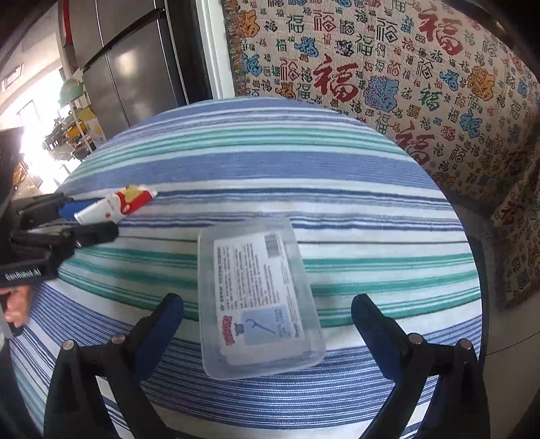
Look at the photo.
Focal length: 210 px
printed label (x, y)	(260, 297)
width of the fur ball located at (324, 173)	not found
